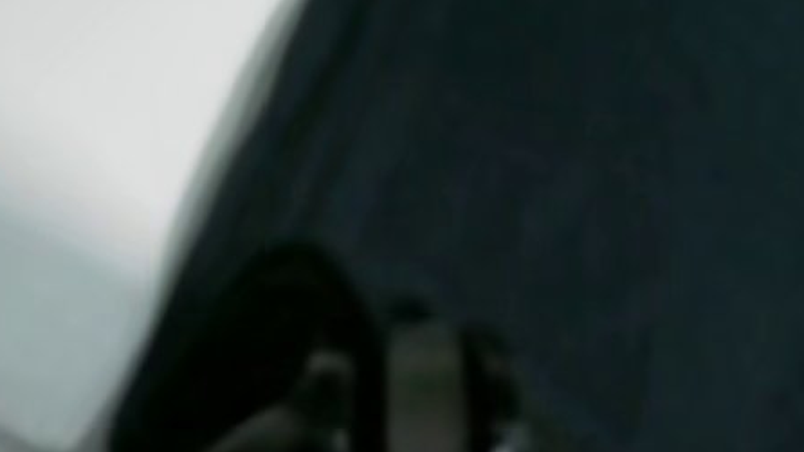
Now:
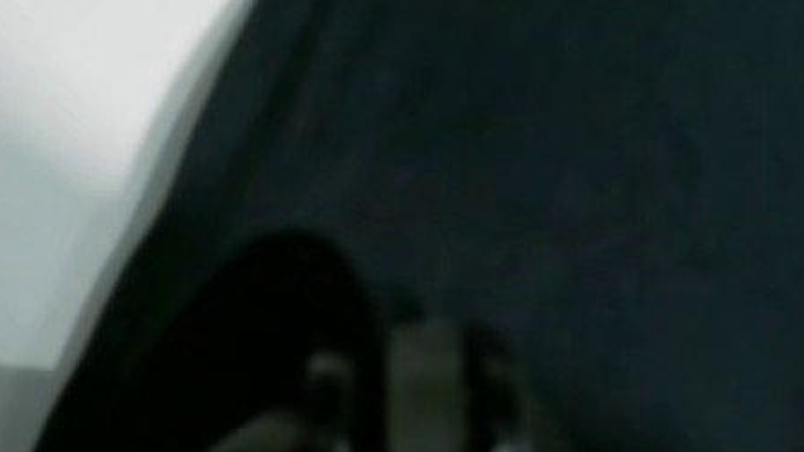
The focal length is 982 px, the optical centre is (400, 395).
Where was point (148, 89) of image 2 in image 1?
[248, 7]
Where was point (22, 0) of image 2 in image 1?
out of view
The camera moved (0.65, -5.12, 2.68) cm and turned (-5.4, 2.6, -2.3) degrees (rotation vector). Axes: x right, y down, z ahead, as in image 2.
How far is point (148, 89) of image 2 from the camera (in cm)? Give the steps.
Same point in image 1: (248, 7)
Lens distortion: small
With the camera's turn undone = (248, 7) rotated by (5.4, -2.6, 2.3) degrees = (213, -115)
Disparity in y = -115 − 89 = -204 px
Pixels from centre = -115 − 395 = -510 px
Depth = (focal length × move down − pixels from centre × move ahead) ÷ disparity = (982 × (-5.12) − (-510) × 2.68) ÷ (-204) = (-5027.84 − (-1366.8)) ÷ (-204) = -3661.04 ÷ (-204) = 17.9 cm
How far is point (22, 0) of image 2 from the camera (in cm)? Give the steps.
Same point in image 1: out of view, so can't triangulate
Depth by eye ≈ 17.3 cm
